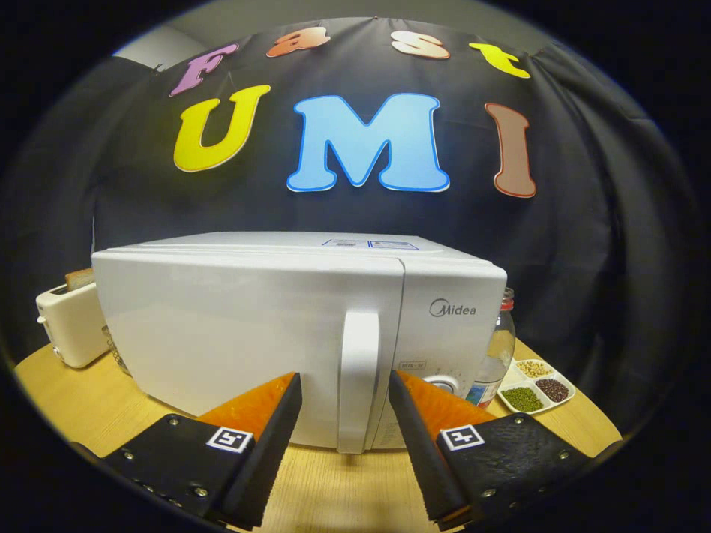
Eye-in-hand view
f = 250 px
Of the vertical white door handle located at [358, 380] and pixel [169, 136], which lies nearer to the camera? The vertical white door handle located at [358, 380]
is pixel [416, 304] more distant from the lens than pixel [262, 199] Nope
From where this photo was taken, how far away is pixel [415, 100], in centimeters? 43.6 cm
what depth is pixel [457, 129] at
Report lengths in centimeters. 44.5 cm
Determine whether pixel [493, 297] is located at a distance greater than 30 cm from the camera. Nope
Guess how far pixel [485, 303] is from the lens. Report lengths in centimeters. 14.3 cm
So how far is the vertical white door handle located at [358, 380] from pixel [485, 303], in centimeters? 9.7 cm
